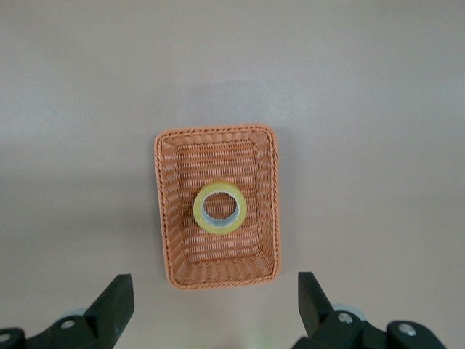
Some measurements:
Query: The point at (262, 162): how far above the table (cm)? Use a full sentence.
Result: Relative to the table, the height of the point at (262, 162) is 2.4 centimeters.
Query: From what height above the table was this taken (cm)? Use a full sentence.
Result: The camera is 61.7 centimeters above the table.
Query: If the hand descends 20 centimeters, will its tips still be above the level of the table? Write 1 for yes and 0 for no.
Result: 1
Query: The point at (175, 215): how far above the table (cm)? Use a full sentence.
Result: The point at (175, 215) is 1.9 centimeters above the table.
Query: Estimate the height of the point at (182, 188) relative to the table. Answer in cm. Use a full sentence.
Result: Relative to the table, the height of the point at (182, 188) is 0.0 centimeters.
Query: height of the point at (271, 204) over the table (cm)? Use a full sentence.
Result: The point at (271, 204) is 4.9 centimeters above the table.
